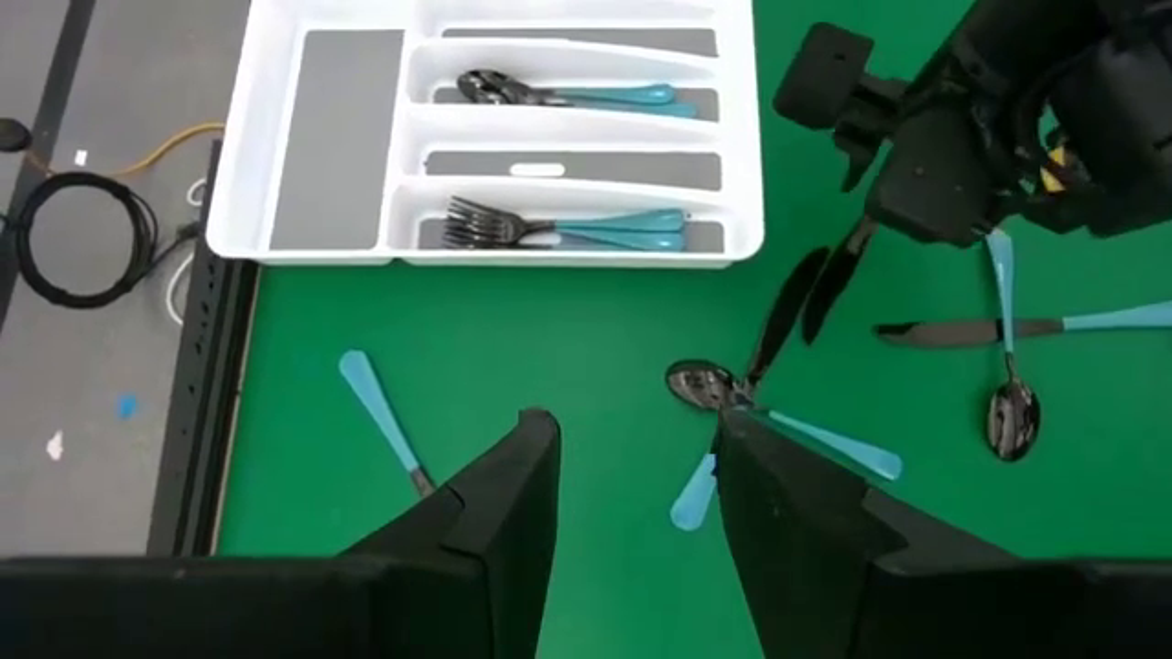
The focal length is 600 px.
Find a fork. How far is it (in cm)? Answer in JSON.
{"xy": [482, 227], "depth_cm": 43.9}
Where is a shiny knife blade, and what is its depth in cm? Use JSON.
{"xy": [962, 332], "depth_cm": 42.3}
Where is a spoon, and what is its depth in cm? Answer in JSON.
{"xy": [1015, 405], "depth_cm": 39.8}
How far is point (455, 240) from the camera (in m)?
0.43
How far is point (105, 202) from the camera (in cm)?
142.5
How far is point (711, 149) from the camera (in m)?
0.47
